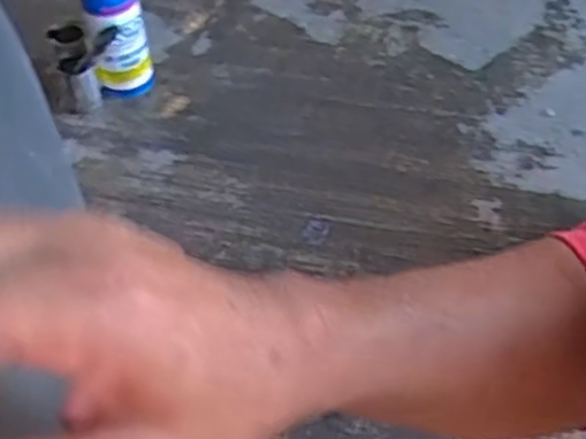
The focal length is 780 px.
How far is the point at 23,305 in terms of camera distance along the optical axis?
19.2 cm

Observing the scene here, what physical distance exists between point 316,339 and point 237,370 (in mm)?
37

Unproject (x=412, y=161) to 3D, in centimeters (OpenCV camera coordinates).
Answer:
(17.9, -8.7, 115.5)

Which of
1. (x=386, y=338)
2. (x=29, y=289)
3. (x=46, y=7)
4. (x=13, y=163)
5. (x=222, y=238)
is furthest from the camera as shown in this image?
(x=46, y=7)

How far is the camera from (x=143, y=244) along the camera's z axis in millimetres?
226

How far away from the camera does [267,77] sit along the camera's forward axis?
128.6 cm

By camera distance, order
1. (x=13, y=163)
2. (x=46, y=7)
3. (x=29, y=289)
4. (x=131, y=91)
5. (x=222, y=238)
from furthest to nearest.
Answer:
1. (x=46, y=7)
2. (x=131, y=91)
3. (x=222, y=238)
4. (x=13, y=163)
5. (x=29, y=289)

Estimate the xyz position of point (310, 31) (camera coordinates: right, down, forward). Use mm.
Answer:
(30, -329, 1349)

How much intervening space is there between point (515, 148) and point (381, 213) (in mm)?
248

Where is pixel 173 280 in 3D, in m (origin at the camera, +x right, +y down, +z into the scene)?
(-0.033, 0.017, 0.222)

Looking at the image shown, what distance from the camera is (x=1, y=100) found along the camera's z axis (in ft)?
1.387

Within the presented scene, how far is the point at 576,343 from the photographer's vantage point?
355mm

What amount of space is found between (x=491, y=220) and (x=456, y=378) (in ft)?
2.625

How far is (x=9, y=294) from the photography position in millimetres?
193

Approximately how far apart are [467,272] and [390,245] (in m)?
0.708

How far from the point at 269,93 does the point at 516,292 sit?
3.139 feet

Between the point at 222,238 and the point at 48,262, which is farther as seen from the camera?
the point at 222,238

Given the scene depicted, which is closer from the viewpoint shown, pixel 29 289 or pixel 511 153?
pixel 29 289

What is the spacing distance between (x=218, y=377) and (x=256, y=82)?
42.90 inches

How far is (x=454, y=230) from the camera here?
1070mm

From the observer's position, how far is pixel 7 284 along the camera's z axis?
195 mm

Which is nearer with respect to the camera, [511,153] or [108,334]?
[108,334]

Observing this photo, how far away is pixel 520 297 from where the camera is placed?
1.129ft
